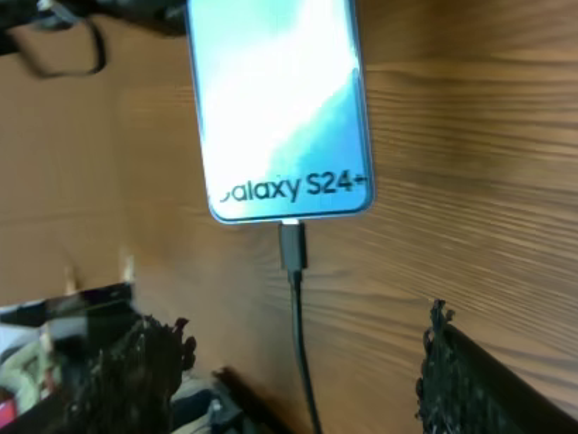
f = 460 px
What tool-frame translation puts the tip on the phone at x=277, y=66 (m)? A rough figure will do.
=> 0.01 metres left, then 0.04 metres up, then 0.12 metres forward
